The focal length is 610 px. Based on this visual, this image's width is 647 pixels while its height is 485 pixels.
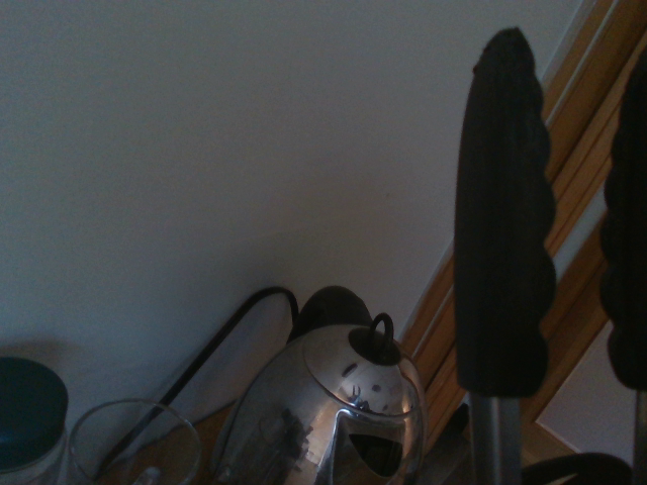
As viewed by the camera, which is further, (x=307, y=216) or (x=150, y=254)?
(x=307, y=216)

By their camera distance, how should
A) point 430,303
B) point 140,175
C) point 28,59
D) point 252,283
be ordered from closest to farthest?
point 28,59
point 140,175
point 252,283
point 430,303

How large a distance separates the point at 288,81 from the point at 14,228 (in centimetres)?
19.6

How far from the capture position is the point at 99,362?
42.3 centimetres

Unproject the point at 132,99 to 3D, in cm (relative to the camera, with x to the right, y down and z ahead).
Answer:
(-10.4, -7.4, 33.3)

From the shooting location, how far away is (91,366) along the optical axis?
41.9 cm

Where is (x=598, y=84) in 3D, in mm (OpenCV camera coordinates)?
(323, -180, 729)

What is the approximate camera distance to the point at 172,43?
0.332 m

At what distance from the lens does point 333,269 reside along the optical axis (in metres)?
0.617

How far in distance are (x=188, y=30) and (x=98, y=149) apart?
3.18 inches

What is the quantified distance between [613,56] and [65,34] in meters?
0.632

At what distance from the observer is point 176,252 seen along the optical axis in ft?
1.386

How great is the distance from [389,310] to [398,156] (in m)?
0.276

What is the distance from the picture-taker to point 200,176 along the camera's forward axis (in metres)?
0.401

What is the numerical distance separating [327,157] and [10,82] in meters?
0.263

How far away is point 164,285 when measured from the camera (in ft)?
1.417

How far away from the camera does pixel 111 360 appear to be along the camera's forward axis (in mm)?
432

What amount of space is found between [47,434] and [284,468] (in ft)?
0.489

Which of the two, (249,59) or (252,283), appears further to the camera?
(252,283)

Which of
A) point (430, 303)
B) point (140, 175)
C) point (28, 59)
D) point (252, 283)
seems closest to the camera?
point (28, 59)

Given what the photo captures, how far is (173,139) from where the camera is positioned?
14.51 inches

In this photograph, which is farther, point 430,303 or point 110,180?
point 430,303

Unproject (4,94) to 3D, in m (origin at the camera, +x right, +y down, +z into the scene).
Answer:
(-0.146, -0.065, 0.282)
